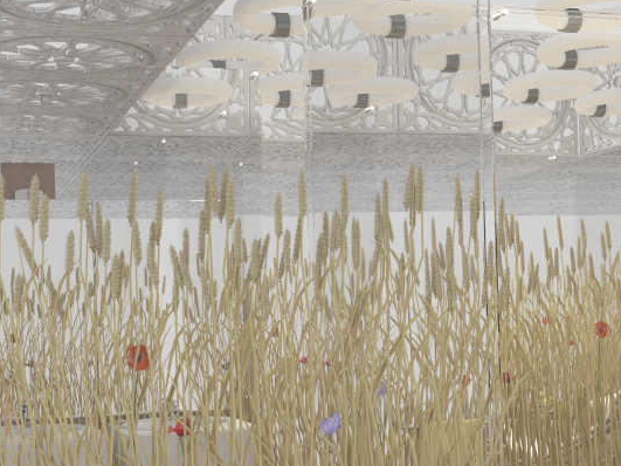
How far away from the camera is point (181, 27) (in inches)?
111

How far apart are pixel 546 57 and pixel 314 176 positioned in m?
2.12

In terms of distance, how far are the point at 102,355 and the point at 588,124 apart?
111 inches

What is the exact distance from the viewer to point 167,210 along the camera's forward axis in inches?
108

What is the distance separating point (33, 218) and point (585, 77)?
290cm

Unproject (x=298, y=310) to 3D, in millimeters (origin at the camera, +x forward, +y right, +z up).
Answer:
(2853, -32, -214)

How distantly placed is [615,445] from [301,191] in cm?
245

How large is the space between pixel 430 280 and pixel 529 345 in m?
1.67

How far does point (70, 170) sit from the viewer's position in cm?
267

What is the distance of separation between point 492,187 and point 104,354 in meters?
1.23

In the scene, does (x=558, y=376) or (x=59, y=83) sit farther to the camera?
(x=558, y=376)

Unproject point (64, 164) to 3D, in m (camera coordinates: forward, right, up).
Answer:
(2.67, -0.64, 0.18)

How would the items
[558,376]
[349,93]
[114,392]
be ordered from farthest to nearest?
1. [558,376]
2. [349,93]
3. [114,392]

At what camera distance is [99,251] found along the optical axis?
2680mm

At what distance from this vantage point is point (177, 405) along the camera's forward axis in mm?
2714

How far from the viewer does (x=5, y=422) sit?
2.56 metres

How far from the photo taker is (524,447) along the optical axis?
4.47 metres

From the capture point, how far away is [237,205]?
2.82 metres

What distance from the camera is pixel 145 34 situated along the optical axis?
109 inches

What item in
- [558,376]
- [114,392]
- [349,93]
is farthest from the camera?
[558,376]

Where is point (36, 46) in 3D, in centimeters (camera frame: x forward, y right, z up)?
(267, -71, 48)

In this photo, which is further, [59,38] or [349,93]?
[349,93]

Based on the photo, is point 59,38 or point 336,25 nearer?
point 59,38
